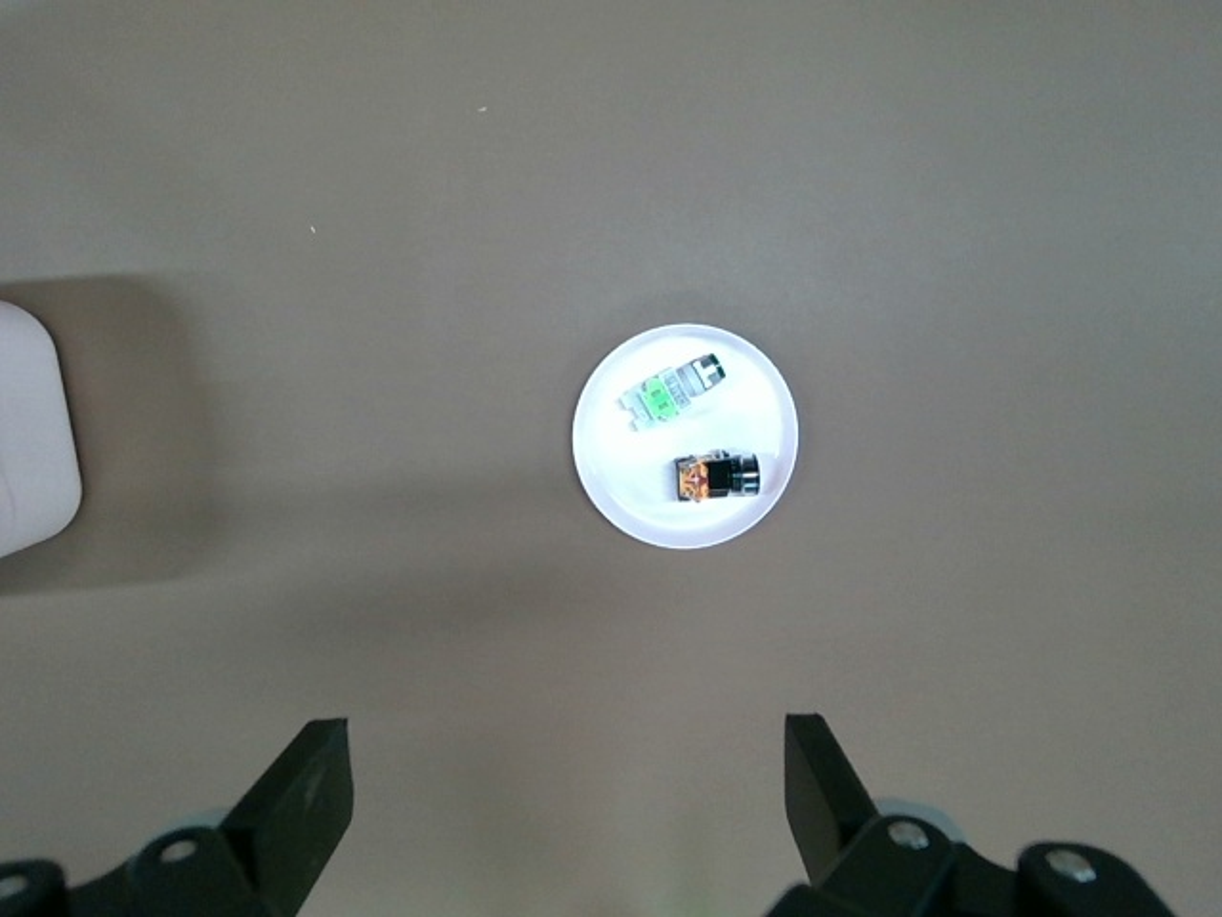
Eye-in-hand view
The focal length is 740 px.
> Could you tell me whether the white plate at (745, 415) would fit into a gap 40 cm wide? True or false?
true
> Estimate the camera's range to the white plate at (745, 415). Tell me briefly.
About 61.4 cm.
